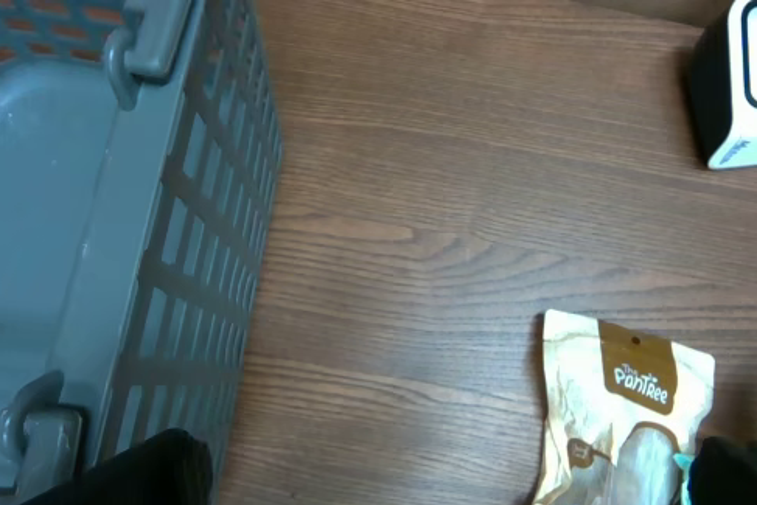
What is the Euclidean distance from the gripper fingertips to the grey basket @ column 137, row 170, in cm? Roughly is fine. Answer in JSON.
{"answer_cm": 13}
